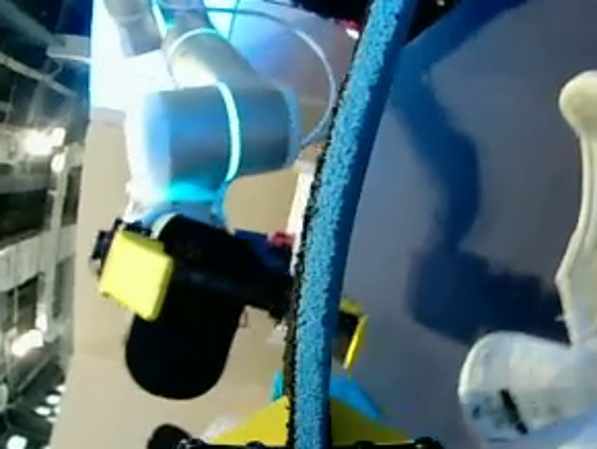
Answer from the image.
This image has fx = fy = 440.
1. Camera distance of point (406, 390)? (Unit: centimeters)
54.7 centimeters or so.
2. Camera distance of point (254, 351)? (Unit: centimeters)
265.9 centimeters or so.
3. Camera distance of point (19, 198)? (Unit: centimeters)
543.8 centimeters or so.
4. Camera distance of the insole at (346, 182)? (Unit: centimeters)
7.3 centimeters or so.
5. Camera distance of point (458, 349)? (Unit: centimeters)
45.3 centimeters or so.
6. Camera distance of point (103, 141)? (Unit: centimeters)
221.6 centimeters or so.
